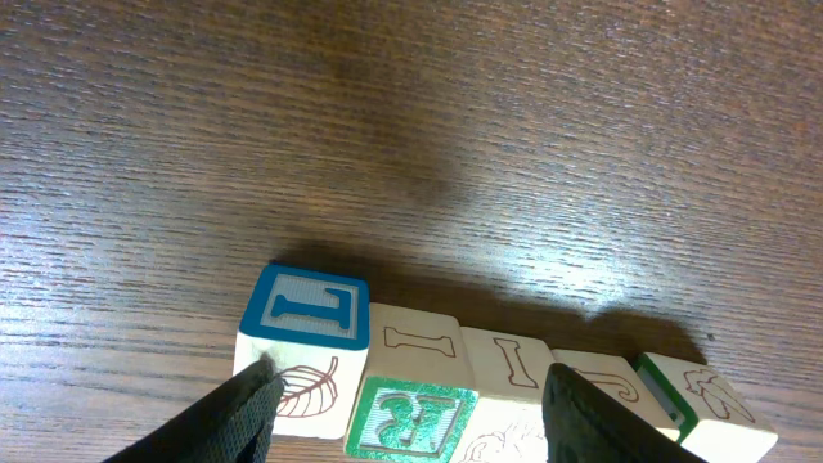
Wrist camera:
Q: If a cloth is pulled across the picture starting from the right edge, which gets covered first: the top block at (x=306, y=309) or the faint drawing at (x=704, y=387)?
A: the faint drawing
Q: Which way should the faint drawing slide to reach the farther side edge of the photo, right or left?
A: left
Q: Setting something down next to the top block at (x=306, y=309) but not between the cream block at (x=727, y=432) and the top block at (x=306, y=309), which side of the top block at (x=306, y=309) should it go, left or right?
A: left
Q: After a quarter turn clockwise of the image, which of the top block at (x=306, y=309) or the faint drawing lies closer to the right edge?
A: the top block
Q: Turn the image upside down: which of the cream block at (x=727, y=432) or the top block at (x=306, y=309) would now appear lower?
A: the top block
